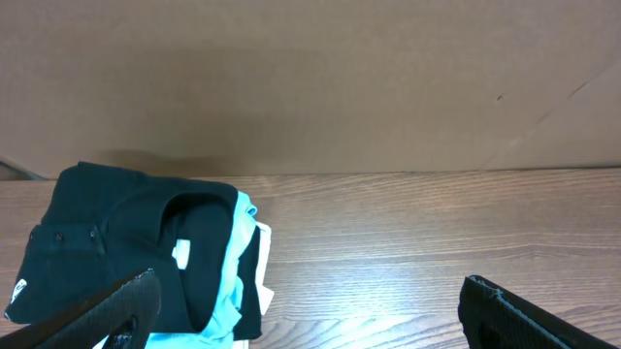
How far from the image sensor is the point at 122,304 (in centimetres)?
7.7

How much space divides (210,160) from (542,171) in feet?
2.133

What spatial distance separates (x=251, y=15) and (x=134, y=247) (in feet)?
0.850

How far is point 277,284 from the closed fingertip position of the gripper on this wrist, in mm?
430

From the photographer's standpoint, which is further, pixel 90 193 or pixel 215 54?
pixel 90 193

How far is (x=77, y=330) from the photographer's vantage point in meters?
0.063

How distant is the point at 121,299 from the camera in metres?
0.077

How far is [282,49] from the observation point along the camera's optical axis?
12.66 inches

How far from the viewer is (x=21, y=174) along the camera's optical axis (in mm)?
549

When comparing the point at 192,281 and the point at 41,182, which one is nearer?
the point at 192,281

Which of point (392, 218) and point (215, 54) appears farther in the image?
point (392, 218)

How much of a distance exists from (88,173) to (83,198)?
0.117 ft

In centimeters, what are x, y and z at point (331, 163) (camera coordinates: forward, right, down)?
(56.1, 3.5, -2.2)

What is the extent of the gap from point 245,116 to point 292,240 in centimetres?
22.8

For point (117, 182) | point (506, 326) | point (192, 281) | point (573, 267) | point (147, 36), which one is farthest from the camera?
point (573, 267)

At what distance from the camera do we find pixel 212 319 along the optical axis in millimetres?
350

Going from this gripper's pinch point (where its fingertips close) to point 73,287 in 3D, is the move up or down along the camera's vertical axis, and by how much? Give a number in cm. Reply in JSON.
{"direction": "down", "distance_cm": 8.0}

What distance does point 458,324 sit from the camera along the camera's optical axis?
19.02 inches

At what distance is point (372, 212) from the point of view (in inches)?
22.44

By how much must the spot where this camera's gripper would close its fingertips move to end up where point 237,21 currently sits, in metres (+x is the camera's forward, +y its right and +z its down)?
(0.191, -0.067, -0.174)

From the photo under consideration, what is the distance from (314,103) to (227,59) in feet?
0.400

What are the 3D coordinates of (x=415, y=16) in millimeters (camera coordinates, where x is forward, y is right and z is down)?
(293, 97, -148)

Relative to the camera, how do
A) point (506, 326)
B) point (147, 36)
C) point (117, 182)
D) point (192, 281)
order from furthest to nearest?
1. point (117, 182)
2. point (192, 281)
3. point (147, 36)
4. point (506, 326)

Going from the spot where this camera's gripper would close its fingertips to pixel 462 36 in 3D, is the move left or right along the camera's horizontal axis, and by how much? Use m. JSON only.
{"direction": "right", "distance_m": 0.154}

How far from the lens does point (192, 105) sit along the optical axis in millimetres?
393

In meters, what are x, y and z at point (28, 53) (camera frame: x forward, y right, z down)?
(0.304, -0.276, -0.119)

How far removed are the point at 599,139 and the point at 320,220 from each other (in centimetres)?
50.0
